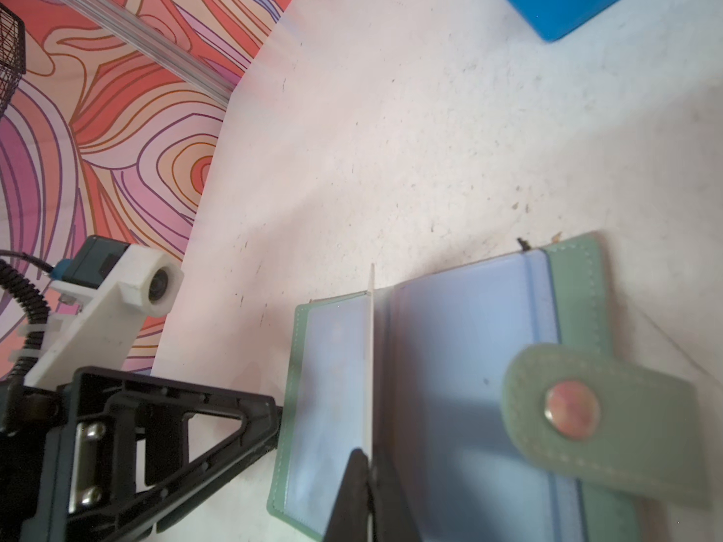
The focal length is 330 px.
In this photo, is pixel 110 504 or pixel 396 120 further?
pixel 396 120

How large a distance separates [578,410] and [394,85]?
8.03 inches

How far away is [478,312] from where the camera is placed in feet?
0.361

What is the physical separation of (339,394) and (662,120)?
14.6 centimetres

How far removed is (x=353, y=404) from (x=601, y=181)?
12.0cm

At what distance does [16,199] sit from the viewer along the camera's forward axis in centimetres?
50.1

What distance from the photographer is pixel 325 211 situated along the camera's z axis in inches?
9.11

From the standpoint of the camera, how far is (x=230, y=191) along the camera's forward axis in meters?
0.462

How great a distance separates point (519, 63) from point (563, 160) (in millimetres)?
54

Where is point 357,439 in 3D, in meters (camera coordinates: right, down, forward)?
(-0.002, 0.066, 0.135)

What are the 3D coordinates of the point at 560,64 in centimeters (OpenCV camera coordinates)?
(7.5, -7.2, 12.3)

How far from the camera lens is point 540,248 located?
105mm

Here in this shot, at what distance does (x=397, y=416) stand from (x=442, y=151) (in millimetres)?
114

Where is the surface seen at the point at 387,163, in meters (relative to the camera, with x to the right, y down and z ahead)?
(0.015, -0.059, 0.192)

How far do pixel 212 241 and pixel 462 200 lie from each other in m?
0.407

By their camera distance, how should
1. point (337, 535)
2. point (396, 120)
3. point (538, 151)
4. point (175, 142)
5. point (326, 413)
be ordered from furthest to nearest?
point (175, 142) → point (396, 120) → point (326, 413) → point (538, 151) → point (337, 535)

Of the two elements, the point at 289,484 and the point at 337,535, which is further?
the point at 289,484

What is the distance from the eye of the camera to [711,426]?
69 mm

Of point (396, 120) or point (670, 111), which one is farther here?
point (396, 120)

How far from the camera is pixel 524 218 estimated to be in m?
0.116

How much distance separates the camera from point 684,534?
0.222 ft

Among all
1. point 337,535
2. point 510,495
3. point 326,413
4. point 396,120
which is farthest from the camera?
point 396,120

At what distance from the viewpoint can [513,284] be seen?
0.104 meters
